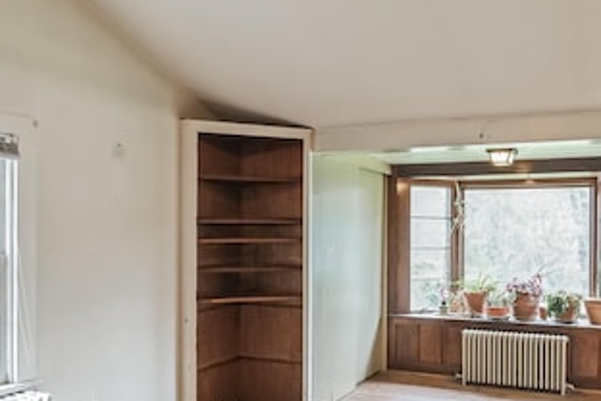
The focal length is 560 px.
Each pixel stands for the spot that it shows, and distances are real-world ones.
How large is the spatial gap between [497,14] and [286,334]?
2761 millimetres

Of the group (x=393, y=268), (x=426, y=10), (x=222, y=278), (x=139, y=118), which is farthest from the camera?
(x=393, y=268)

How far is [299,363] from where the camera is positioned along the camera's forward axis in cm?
421

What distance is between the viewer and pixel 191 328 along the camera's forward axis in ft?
12.8

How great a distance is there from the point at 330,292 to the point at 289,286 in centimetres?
39

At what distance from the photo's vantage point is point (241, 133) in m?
4.03

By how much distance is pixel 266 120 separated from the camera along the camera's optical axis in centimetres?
427

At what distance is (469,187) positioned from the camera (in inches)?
225

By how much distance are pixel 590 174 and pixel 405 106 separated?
2600mm

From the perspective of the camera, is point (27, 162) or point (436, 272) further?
point (436, 272)

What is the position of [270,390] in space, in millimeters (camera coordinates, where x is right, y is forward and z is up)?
(-211, 4396, -1491)

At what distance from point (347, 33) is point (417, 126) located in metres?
0.99

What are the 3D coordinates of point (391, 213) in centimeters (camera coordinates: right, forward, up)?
(98, 577, -14)

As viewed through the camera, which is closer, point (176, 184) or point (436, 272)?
point (176, 184)

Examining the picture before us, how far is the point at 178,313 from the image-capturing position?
3890mm

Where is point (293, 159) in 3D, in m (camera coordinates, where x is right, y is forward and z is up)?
(-0.02, 4.32, 0.30)

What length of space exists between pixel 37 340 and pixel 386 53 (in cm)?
232

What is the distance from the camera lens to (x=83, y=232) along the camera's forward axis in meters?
3.24

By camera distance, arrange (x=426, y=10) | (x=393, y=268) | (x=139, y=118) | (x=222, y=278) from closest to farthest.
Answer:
(x=426, y=10)
(x=139, y=118)
(x=222, y=278)
(x=393, y=268)

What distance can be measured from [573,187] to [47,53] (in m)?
4.55

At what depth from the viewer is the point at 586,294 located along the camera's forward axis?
512 cm

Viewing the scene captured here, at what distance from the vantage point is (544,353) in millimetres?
4778
